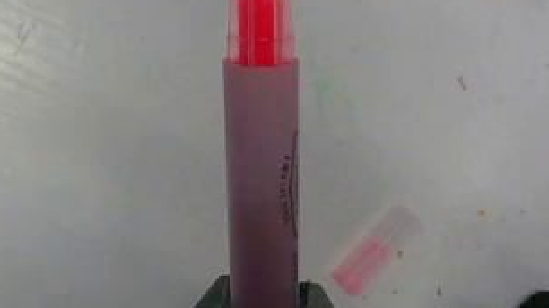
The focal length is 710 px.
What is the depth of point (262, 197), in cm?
10.2
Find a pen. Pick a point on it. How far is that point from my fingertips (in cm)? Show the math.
Where the fingertips would meet: pixel (274, 296), depth ≈ 14.9 cm
Pen: pixel (259, 63), depth ≈ 9.4 cm
Ahead = object depth - fingertip depth = 9.4 - 14.9 = -5.5 cm
Right of the fingertips ≈ 0.0 cm
Down from the fingertips ≈ -3.8 cm
Distance = √(ahead² + right² + down²) = √((-5.5)² + 0.0² + (-3.8)²) = 6.7 cm
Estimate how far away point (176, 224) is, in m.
0.248
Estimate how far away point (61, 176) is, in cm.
23.1
